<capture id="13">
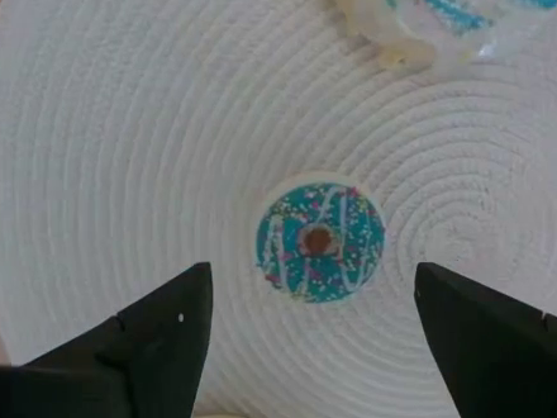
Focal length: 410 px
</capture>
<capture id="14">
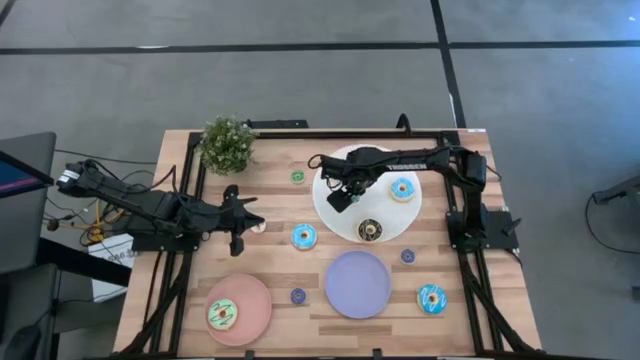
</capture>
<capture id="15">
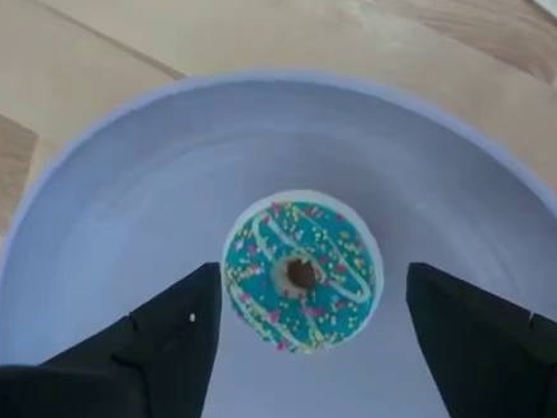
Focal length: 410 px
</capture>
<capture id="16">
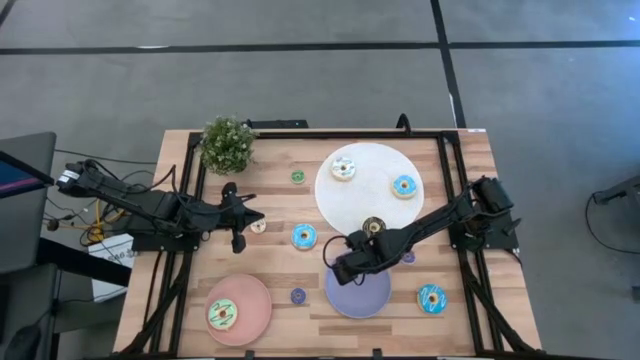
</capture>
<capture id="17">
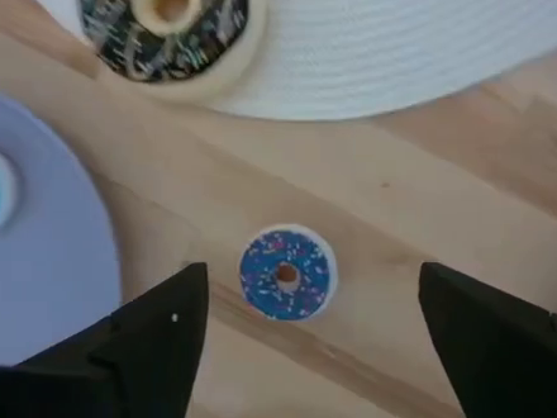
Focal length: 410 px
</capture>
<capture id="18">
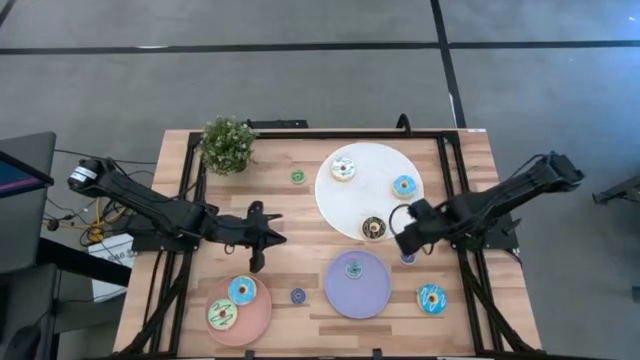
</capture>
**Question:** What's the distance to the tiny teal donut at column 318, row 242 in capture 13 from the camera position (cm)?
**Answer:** 16.1 centimeters.

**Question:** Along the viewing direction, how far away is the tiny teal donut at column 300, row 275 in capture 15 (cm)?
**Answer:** 11.2 centimeters.

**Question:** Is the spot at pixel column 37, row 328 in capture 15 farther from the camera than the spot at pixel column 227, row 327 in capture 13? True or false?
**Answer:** False.

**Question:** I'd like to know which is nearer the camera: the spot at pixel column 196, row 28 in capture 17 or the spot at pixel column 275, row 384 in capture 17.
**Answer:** The spot at pixel column 196, row 28 in capture 17.

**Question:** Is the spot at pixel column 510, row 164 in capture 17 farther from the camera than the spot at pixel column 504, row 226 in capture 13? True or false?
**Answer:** True.

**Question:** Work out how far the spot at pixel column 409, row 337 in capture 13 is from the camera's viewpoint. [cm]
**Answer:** 17.3 centimeters.

